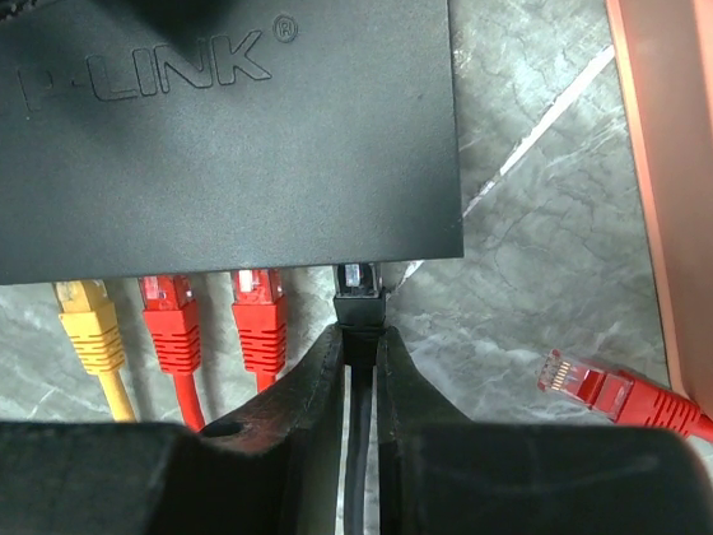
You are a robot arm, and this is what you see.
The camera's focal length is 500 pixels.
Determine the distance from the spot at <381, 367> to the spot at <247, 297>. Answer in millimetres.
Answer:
Around 51mm.
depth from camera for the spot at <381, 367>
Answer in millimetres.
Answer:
Around 105mm.
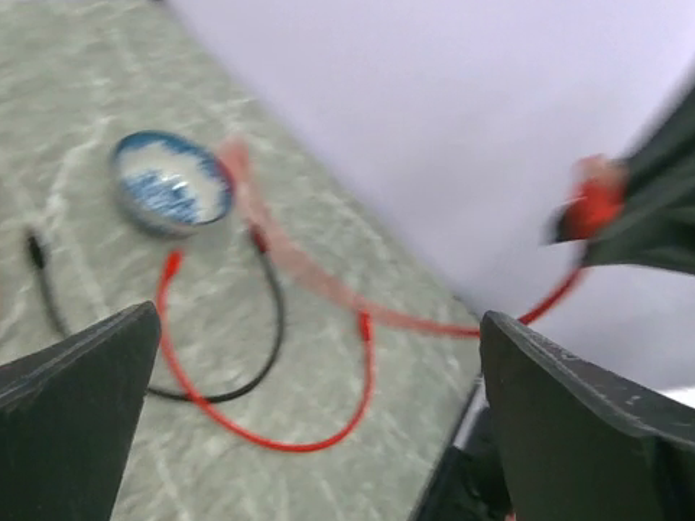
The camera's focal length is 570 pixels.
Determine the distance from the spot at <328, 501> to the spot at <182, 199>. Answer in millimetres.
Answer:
Around 324mm.
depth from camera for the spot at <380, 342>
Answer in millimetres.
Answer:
Around 642mm.
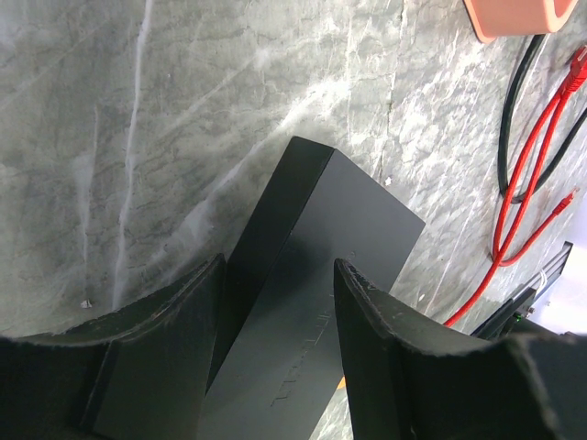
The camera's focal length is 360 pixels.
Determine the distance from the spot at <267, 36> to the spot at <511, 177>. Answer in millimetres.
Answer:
Around 305mm.
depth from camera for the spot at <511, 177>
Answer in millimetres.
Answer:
Around 340mm.
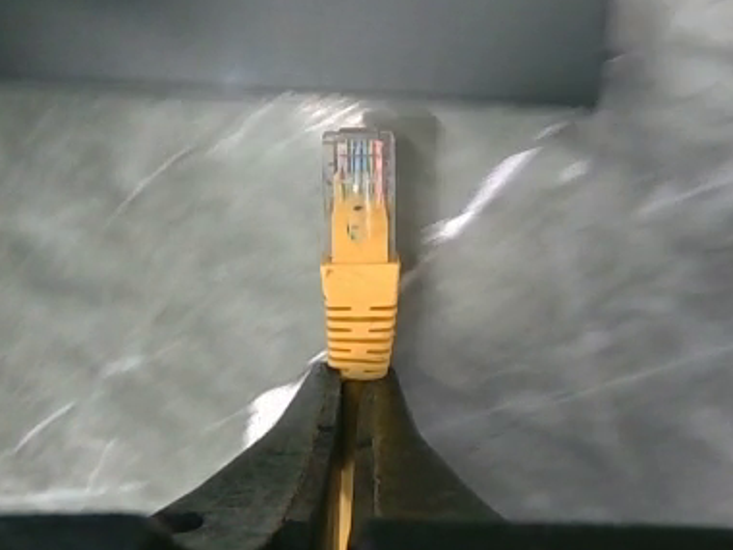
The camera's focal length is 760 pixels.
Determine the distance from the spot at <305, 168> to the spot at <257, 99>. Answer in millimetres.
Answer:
Around 15mm.
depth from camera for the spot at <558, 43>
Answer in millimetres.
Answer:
Around 124mm.
